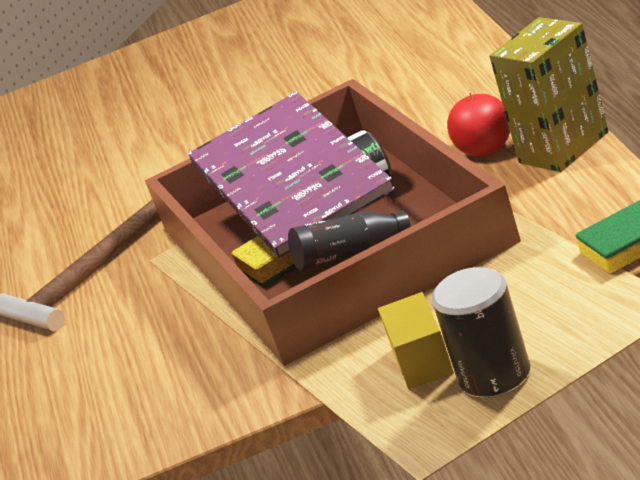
How far away does the hammer at column 75, row 274 sit from the point where this was shot?
Options: 3.35 m | 1.27 m | 2.06 m
=> 2.06 m
How far away does the can at column 481, row 332 sit from the point where this was shot?
Options: 3.11 m | 6.09 m | 11.92 m | 1.59 m
=> 1.59 m
How far away does point column 571, row 145 sit from the point where this was shot?
Options: 3.09 m | 1.96 m | 4.87 m | 1.24 m
=> 1.96 m
How far away does the box at column 549, row 93 sit from the point where this was shot?
Options: 1.03 m | 0.56 m | 1.91 m
=> 1.91 m
How far away does the book at column 289, row 170 sit from the point where this was shot?
Options: 0.46 m | 0.95 m | 1.96 m
=> 1.96 m
How far away does point column 127, row 413 sit from the point where this was shot?
Options: 1.81 m | 3.12 m
=> 1.81 m
Estimate how far the book at column 289, row 170 lies from the box at column 549, row 93 in the physical scene.
Options: 0.31 m | 0.55 m
=> 0.31 m
